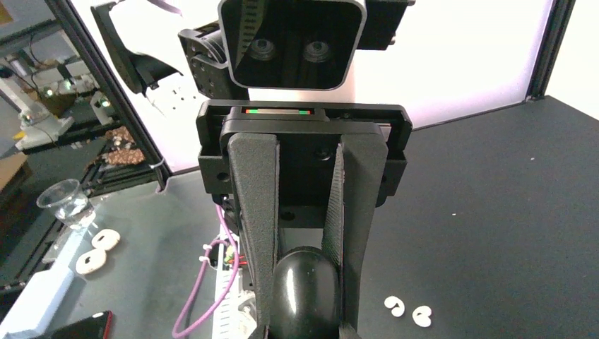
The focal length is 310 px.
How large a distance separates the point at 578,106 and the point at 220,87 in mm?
877

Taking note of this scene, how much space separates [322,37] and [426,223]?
1.691ft

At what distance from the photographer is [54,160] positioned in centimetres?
105.6

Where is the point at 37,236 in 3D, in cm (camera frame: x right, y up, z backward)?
(-62.9, -16.2, -73.6)

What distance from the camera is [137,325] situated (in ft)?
1.62

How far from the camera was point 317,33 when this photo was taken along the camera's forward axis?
0.09m

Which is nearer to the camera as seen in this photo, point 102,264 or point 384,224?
point 384,224

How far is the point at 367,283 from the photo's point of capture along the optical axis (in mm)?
475

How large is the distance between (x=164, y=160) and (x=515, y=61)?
3.060 ft

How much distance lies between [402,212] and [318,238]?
0.544ft

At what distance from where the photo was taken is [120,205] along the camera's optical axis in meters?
0.77

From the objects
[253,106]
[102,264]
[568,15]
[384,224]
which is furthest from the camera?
[568,15]

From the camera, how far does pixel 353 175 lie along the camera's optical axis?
0.402 feet

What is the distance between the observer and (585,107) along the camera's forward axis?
0.70 metres

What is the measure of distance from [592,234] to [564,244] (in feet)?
0.16

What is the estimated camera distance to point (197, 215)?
67.2 cm

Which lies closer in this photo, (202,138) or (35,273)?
(202,138)

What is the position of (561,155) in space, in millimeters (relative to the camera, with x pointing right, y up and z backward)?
(523, 29, -596)

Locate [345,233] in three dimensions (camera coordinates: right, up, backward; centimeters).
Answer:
(1.9, -2.4, -11.7)

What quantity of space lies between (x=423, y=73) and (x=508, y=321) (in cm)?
56.9

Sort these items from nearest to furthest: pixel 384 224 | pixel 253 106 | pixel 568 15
pixel 253 106, pixel 384 224, pixel 568 15

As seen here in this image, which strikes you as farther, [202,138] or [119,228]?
[119,228]

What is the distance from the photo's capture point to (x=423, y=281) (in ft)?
1.50
